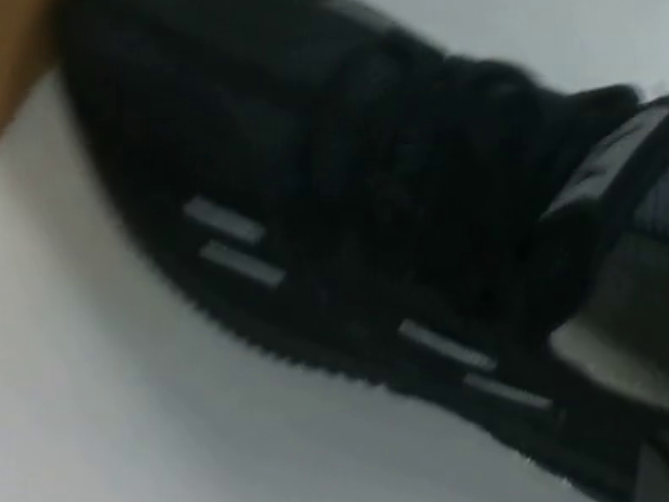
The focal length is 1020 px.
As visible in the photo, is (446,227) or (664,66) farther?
(664,66)

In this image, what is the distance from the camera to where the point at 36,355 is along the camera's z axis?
282 millimetres

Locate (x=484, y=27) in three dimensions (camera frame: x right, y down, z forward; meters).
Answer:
(0.049, -0.072, 0.336)

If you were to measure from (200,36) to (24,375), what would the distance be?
0.104 metres

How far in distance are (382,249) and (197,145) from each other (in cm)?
5.5

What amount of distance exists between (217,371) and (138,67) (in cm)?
8.6

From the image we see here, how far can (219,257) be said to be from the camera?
27.1 cm

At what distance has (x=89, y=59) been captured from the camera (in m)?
0.277

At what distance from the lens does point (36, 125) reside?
30.2 cm

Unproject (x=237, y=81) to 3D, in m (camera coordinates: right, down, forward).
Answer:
(-0.025, -0.043, 0.261)

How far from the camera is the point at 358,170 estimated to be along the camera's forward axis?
25.3cm

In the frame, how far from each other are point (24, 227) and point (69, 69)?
0.153ft

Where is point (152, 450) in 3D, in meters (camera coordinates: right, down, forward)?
(-0.050, 0.055, 0.279)

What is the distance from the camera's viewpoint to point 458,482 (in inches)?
11.36

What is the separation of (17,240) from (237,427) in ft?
0.269

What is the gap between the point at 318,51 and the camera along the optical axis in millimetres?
263

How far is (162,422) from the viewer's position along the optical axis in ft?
0.922

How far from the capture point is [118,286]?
0.291 meters

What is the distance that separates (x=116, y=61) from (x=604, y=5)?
165 millimetres

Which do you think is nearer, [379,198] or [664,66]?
[379,198]
